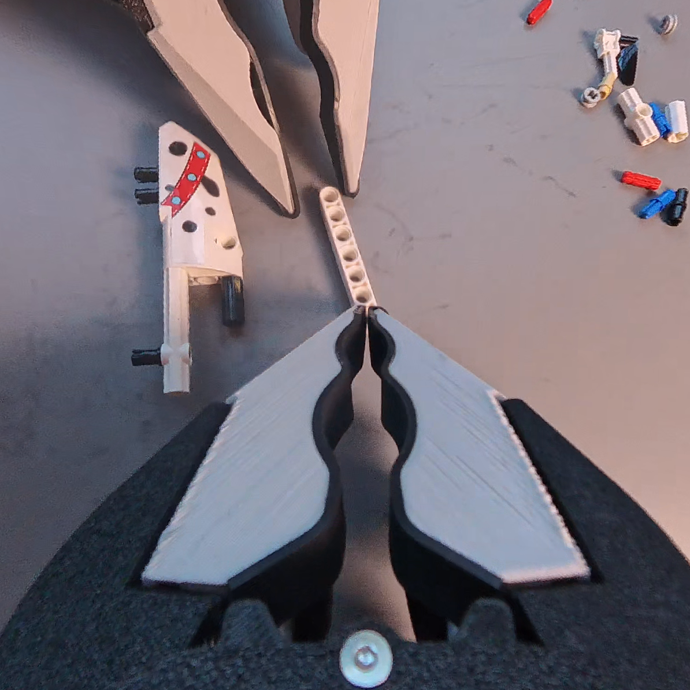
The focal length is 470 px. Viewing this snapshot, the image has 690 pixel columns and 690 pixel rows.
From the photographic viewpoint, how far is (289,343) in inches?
6.38

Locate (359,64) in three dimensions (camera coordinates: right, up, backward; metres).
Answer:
(0.005, 0.089, -0.150)

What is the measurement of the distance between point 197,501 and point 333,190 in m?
0.128

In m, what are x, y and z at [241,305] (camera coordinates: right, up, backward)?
(-0.034, 0.013, -0.159)

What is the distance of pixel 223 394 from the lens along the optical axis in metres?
0.155

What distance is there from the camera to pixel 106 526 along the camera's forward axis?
72 millimetres

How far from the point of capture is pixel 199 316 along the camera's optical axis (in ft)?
0.533

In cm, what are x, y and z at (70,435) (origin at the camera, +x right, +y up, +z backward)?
(-8.5, -2.8, -14.9)

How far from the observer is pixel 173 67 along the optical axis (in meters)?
0.139

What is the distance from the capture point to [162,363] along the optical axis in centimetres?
14.3

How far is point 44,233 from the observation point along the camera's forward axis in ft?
0.549

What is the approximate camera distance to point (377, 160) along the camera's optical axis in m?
0.186

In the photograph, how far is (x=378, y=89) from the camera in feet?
0.641
